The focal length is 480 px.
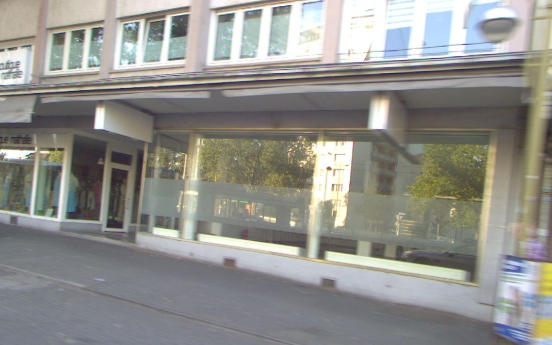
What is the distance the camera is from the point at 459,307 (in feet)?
28.5

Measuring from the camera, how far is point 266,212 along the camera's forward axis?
34.5 feet

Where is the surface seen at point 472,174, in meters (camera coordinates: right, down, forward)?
(5.66, 0.10, 14.75)

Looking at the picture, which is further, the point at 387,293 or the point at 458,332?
the point at 387,293

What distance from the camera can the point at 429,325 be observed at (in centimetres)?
749

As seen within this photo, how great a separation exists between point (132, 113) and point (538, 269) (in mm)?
8871

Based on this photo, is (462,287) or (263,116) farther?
(263,116)

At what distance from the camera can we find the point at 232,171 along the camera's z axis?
53.5 ft

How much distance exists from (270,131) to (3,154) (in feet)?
35.8

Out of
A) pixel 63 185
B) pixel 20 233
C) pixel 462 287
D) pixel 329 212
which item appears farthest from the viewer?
pixel 63 185

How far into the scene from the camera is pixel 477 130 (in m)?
8.99

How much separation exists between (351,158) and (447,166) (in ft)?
8.39

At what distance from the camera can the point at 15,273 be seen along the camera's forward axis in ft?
24.9

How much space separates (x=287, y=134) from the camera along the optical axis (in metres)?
10.7

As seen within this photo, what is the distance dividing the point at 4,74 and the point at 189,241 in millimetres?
6557

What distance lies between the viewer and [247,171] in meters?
17.3

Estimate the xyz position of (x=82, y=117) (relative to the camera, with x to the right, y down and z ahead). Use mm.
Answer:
(-5505, -1504, 13252)

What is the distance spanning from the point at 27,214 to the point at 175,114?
6883mm

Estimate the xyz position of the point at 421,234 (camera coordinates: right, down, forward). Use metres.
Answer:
(2.65, 1.12, 9.11)

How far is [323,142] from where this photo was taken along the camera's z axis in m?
10.3

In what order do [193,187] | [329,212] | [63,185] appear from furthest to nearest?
[63,185] > [193,187] > [329,212]

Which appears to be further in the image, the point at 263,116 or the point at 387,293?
the point at 263,116

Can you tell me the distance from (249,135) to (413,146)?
3.68m
